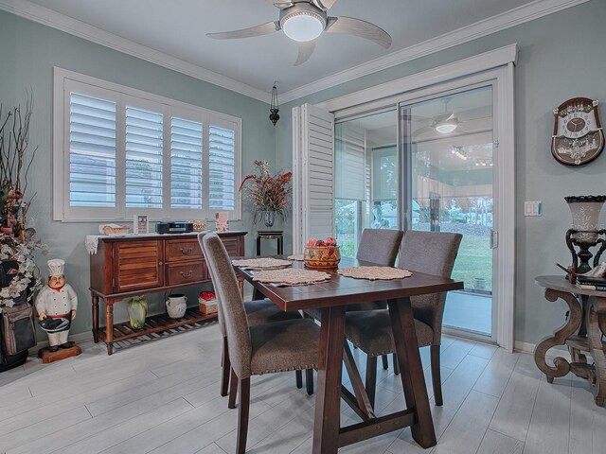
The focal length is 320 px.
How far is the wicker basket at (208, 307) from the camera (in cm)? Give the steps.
Endpoints: (198, 306), (217, 306)
True size ~ 20.2 cm
Size in the image = 217 - 198 = 19 px
Distance from the camera = focal length * true size / size in the image = 320 * 20.2 / 19 = 340.2 cm
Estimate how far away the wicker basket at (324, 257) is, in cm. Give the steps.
Endpoints: (303, 257), (340, 257)
True size ~ 22.9 cm
Size in the image = 340 - 303 = 37 px
Distance from the camera = focal length * true size / size in the image = 320 * 22.9 / 37 = 198.1 cm
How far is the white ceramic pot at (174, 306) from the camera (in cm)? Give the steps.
Endpoints: (176, 293), (176, 319)
True size ~ 25.9 cm
Size in the image = 319 - 293 = 26 px
Distance from the camera = focal length * true size / size in the image = 320 * 25.9 / 26 = 318.8 cm
